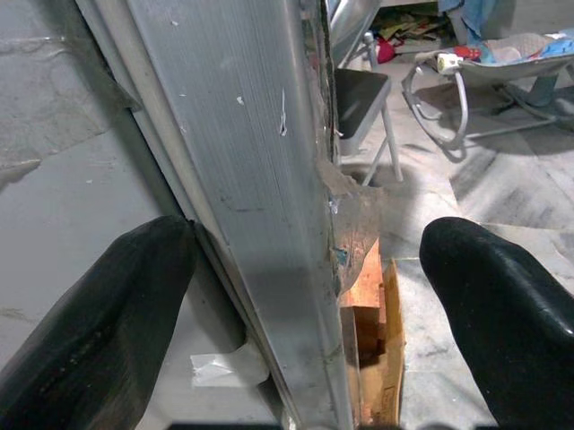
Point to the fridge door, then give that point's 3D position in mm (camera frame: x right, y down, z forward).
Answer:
(243, 179), at (-11, -8, 86)

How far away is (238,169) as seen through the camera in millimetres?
84

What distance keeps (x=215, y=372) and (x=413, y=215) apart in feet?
3.226

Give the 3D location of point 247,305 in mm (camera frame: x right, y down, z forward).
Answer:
(-13, 30, 121)

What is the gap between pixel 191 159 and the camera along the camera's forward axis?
83 mm

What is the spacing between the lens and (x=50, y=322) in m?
0.061

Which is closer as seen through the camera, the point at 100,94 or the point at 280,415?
the point at 100,94

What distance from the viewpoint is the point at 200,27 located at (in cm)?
7.0

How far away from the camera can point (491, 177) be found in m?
1.125

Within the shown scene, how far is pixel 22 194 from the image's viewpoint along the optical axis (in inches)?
3.69

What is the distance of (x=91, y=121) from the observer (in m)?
0.081

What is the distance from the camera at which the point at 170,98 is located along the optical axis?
0.247ft

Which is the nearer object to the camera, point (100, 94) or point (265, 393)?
point (100, 94)

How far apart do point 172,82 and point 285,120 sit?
0.080 ft

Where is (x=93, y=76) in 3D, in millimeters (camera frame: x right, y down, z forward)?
(-41, -29, 77)

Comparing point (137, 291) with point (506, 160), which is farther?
point (506, 160)

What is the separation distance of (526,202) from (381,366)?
659 millimetres
